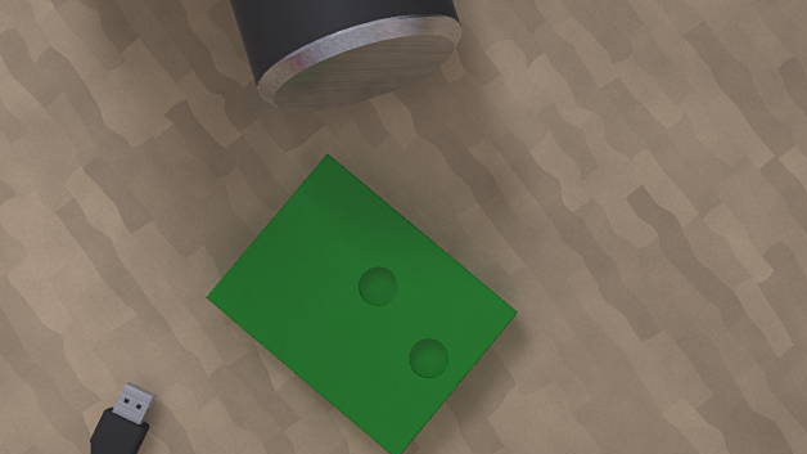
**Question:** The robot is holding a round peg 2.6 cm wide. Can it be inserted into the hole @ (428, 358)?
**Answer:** nope

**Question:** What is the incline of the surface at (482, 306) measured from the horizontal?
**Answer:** 0°

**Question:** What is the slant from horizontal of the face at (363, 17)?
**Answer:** 8°

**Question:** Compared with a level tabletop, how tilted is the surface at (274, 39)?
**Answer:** 41°

